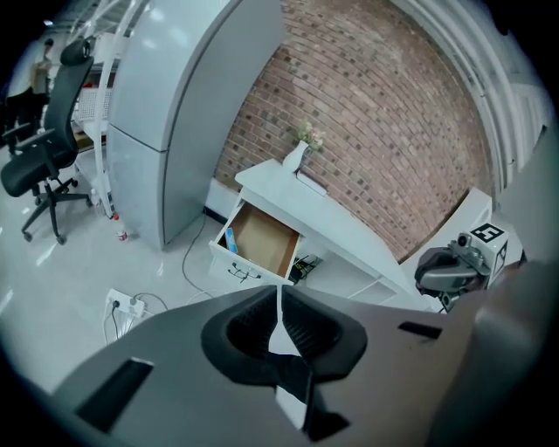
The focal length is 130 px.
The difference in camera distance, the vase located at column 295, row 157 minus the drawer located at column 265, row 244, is 19.1 cm.
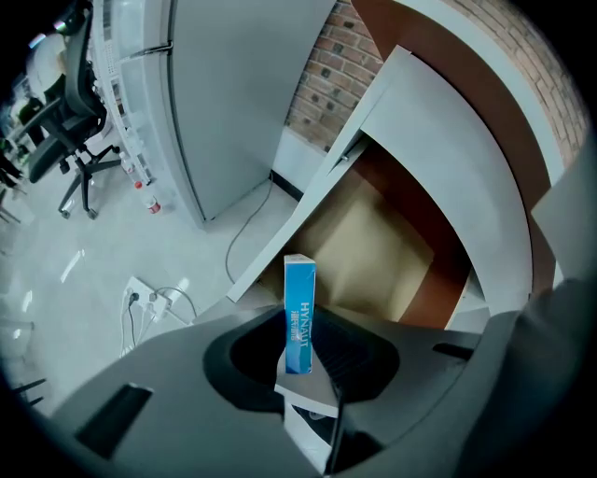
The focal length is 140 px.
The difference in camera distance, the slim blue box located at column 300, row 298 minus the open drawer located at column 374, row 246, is -15.5 cm.
